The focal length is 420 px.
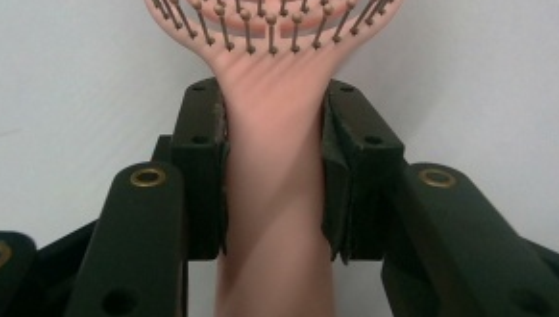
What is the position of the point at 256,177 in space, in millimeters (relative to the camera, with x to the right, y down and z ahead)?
(-5, 4, 91)

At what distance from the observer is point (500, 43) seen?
13.2 centimetres

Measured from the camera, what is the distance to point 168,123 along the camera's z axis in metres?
0.14

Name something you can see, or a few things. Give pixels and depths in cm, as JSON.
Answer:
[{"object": "pink handle", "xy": [275, 179], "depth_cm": 9.1}]

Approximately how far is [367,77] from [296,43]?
0.152ft

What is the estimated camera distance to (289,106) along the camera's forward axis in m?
0.09

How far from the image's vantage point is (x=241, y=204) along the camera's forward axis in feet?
0.30

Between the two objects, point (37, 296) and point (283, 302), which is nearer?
point (37, 296)

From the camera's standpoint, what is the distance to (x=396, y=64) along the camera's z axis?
0.438 ft

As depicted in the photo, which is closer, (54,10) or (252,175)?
(252,175)

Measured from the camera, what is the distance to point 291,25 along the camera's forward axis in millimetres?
93

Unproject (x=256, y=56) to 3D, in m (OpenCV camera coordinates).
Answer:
(-0.005, -0.023, 0.094)

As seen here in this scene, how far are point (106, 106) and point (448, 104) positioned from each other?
0.366 feet

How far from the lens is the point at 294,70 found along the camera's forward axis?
0.309 feet

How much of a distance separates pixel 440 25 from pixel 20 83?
0.15 metres

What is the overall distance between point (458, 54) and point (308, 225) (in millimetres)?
80

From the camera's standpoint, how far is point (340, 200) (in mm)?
82

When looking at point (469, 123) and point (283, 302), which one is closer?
point (283, 302)
